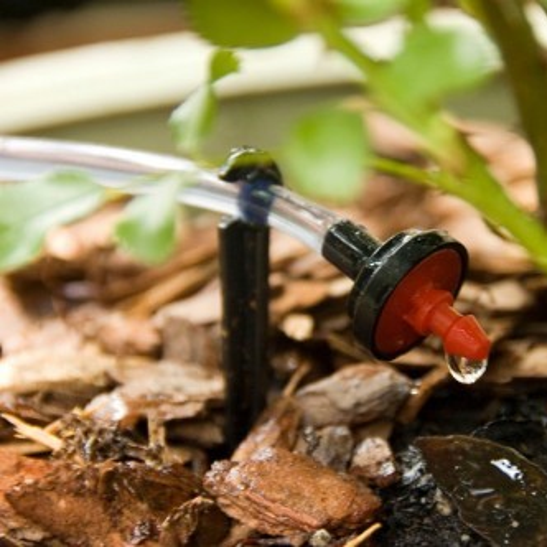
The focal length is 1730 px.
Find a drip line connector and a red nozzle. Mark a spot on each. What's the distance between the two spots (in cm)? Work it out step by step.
Drip line connector: at (406, 290), depth: about 29.5 cm
Red nozzle: at (448, 325), depth: about 29.3 cm
Difference across the image: about 0.9 cm
Depth difference = 29.5 - 29.3 = 0.2 cm
Distance = sqrt(difference across the image^2 + depth difference^2) = sqrt(0.9^2 + 0.2^2) = 0.9 cm
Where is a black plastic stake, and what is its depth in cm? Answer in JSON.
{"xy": [246, 290], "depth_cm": 33.0}
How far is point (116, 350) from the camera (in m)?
0.382
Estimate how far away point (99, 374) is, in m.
0.362
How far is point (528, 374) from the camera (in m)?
0.352
